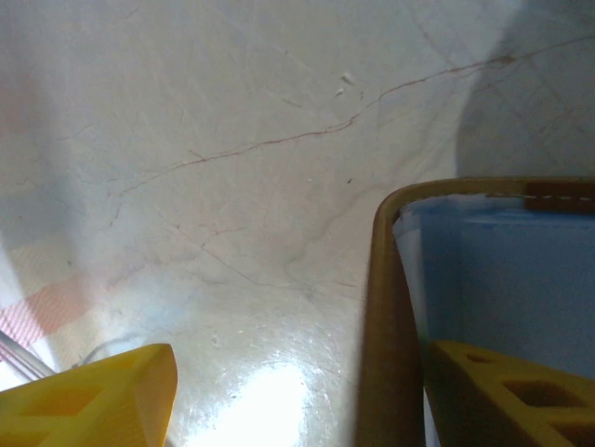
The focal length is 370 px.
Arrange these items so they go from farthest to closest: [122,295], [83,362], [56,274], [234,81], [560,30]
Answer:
[83,362] → [56,274] → [122,295] → [234,81] → [560,30]

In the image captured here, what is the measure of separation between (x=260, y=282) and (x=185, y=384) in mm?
119

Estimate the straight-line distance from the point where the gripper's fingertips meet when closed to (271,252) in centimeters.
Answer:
4.6

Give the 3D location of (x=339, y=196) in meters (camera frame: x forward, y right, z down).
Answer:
(0.105, 0.013, -0.008)

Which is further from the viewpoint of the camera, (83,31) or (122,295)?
(122,295)

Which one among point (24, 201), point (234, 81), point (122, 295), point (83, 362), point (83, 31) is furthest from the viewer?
point (83, 362)

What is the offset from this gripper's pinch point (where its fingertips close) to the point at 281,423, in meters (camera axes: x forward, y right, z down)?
(0.081, -0.007, 0.060)

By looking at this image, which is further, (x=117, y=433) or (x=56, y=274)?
(x=56, y=274)

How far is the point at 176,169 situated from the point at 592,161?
127mm

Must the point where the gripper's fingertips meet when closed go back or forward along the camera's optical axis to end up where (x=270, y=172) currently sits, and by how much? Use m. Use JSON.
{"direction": "forward", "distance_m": 0.024}

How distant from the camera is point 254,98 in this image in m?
0.108

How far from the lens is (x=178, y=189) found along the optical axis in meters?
0.147

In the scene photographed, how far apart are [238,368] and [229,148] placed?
0.109m

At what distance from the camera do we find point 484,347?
0.092 m

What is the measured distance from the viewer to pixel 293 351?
0.146 meters

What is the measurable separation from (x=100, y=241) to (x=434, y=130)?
0.190 m

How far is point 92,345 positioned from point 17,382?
17.12 inches

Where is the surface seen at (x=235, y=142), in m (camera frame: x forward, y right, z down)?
(0.119, -0.019, -0.027)

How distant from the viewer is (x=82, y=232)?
21.5 cm

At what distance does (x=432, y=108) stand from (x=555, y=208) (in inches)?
1.31

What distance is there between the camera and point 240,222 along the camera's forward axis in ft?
0.437

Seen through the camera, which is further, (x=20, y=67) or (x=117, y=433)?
(x=20, y=67)

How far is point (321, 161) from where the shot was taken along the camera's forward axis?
10.4 centimetres

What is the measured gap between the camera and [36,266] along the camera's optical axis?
0.957ft

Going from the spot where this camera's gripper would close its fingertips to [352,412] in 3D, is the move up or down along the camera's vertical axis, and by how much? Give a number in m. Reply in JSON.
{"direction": "down", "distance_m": 0.037}

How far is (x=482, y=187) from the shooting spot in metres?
0.081

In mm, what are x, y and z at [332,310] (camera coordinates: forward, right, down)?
(125, 13, 29)
